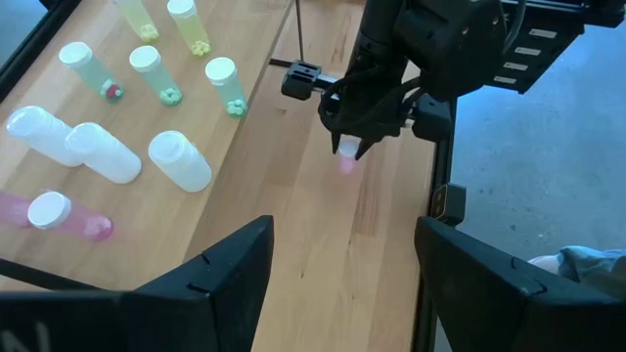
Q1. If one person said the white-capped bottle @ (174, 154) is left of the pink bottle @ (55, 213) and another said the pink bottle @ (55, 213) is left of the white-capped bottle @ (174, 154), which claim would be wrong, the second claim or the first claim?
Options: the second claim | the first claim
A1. the first claim

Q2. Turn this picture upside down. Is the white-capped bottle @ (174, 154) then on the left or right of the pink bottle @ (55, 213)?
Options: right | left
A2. left

